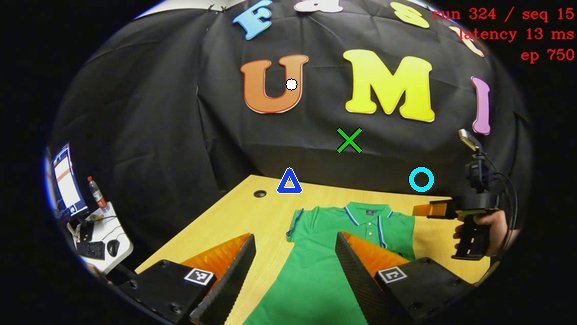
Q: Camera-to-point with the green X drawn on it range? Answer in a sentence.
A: The estimated depth of the point with the green X drawn on it from the camera is 557 millimetres.
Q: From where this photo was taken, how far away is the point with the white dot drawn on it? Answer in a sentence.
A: From where the picture was taken, the point with the white dot drawn on it is about 549 millimetres away.
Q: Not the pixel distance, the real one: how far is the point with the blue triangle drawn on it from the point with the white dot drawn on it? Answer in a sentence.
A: Measured in 3D, the distance from the point with the blue triangle drawn on it to the point with the white dot drawn on it is 452 millimetres.
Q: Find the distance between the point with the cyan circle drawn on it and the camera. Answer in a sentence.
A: The camera is separated from the point with the cyan circle drawn on it by 498 millimetres.
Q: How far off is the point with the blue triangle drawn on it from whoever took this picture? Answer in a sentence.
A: The camera sees the point with the blue triangle drawn on it at a depth of 718 millimetres.
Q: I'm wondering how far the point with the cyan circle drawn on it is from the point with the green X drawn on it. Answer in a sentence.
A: The distance of the point with the green X drawn on it from the point with the cyan circle drawn on it is about 361 millimetres.
